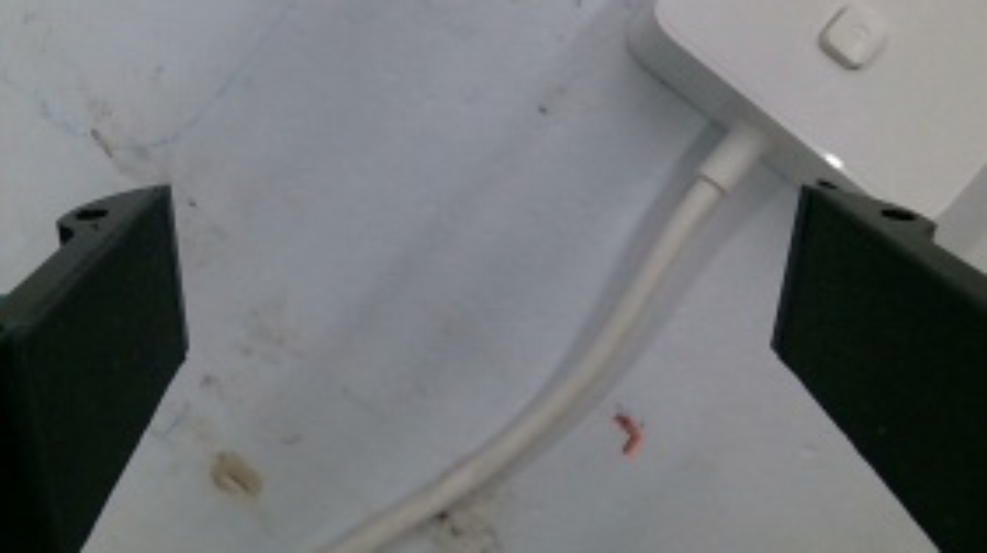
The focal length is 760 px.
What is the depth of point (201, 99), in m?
0.222
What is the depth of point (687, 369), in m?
0.210
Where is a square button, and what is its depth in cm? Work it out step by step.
Position in the image: (855, 33)
Opposite edges: (838, 59), (869, 12)
Span in pixels = sqrt((869 - 838)^2 + (59 - 12)^2) = 56 px
Actual span ≈ 1.3 cm
Depth = focal length * actual span / span in pixels = 760 * 1.3 / 56 = 17.6 cm
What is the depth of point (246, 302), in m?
0.220
